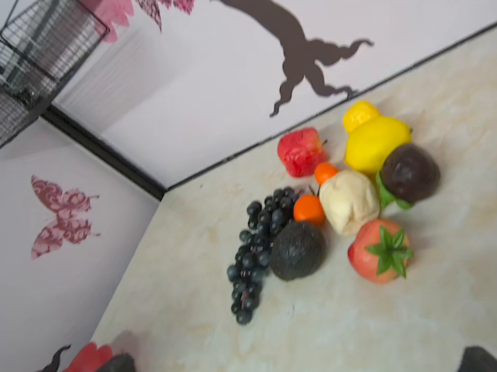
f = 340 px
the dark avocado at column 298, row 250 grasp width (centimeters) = 6
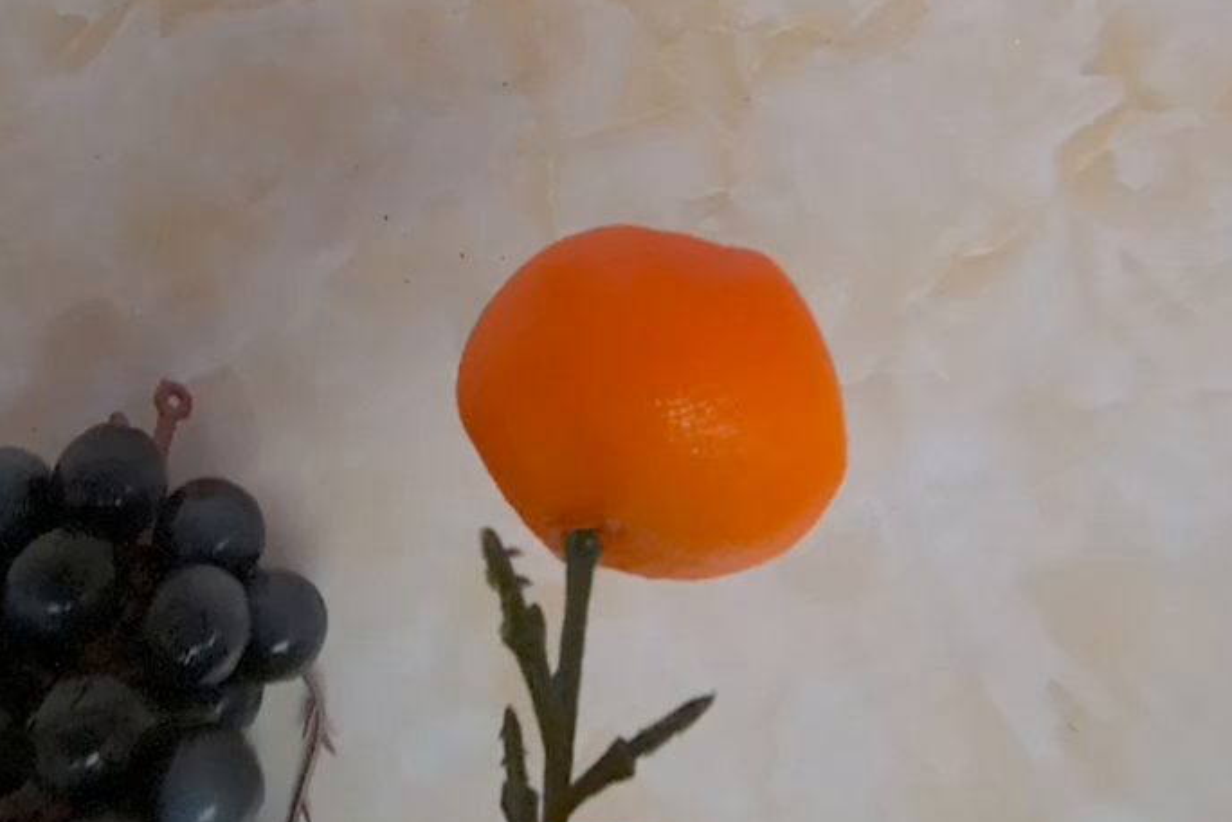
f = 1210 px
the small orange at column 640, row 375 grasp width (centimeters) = 4
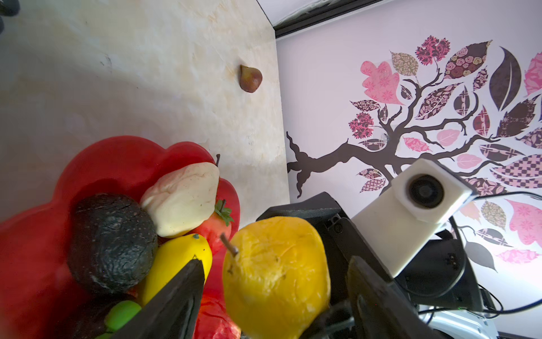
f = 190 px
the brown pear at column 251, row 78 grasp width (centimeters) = 5
